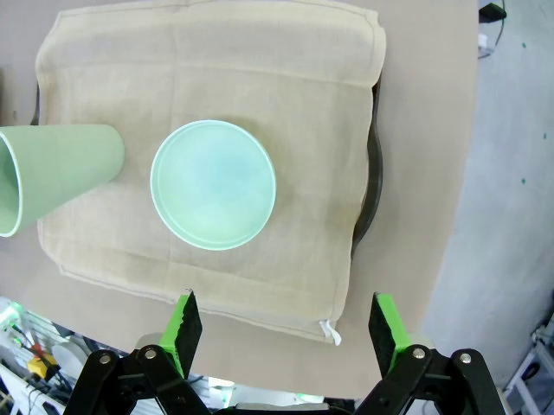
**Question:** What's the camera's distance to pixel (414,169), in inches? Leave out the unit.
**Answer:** 11

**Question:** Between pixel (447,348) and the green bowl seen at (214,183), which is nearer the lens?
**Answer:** green bowl seen at (214,183)

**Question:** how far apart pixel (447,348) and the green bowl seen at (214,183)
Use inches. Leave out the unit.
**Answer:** 64

